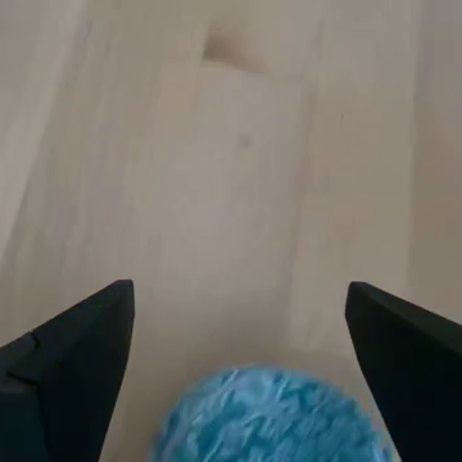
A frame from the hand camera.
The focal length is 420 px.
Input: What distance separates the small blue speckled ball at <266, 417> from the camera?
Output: It's 10 centimetres away.
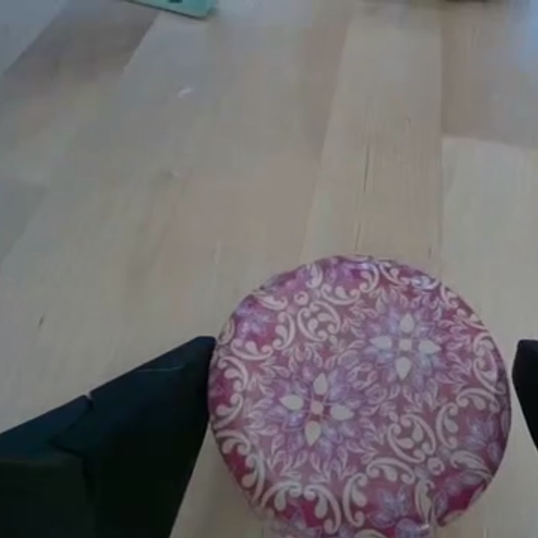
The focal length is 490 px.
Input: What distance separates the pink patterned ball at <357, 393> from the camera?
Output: It's 9 centimetres away.
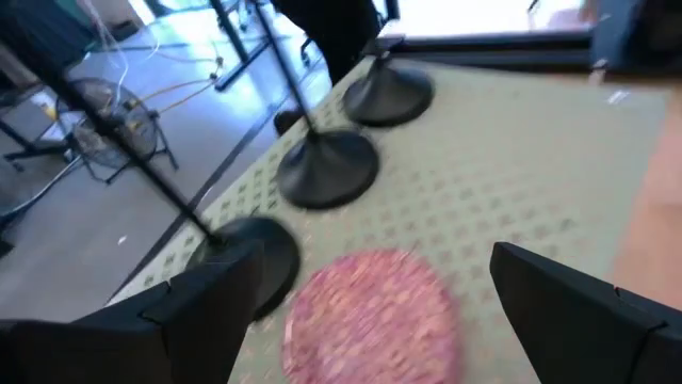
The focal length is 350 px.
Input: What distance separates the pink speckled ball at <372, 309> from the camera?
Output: It's 12 centimetres away.
